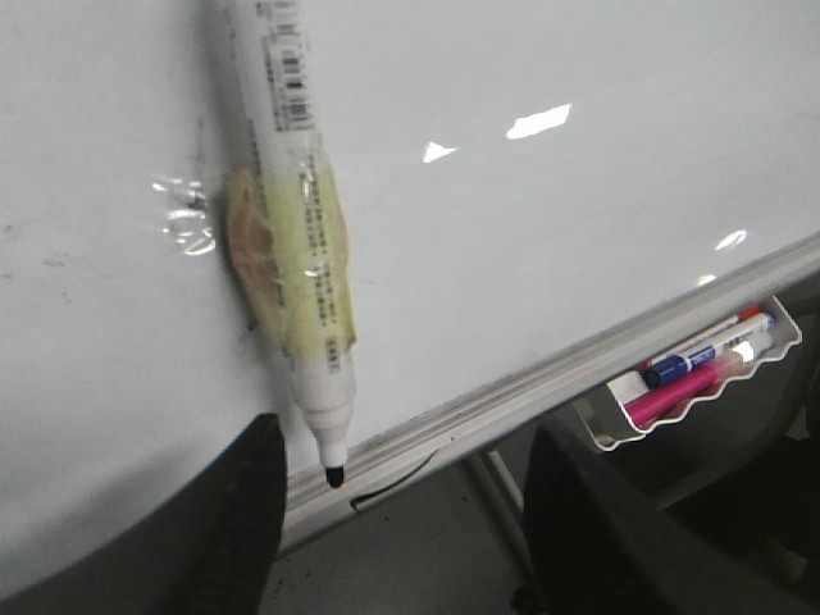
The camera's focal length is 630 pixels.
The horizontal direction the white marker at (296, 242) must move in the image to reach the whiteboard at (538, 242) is right.
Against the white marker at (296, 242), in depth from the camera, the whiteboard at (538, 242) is farther.
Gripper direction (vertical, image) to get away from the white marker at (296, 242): down.
